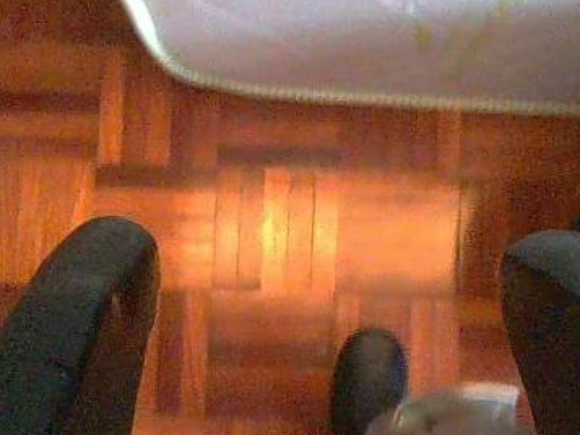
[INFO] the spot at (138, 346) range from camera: 9.0 cm
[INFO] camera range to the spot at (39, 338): 6.7 cm
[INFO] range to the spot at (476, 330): 63.0 cm
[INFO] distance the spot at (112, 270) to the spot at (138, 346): 1.4 cm
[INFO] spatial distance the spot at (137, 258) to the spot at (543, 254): 5.7 cm
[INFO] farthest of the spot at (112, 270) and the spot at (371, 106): The spot at (371, 106)
